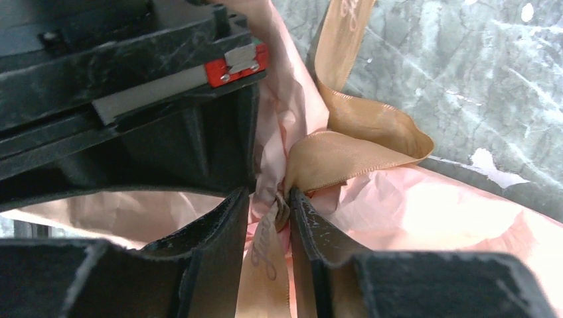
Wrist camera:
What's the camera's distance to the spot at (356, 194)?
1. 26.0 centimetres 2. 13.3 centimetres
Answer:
2.
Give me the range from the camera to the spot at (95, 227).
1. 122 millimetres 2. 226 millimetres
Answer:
1.
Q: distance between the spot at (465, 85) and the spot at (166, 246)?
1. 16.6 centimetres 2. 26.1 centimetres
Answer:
1.
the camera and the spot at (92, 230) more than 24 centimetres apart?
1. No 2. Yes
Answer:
1.
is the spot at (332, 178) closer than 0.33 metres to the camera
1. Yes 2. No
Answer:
1.
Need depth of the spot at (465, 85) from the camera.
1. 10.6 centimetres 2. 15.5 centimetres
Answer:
2.
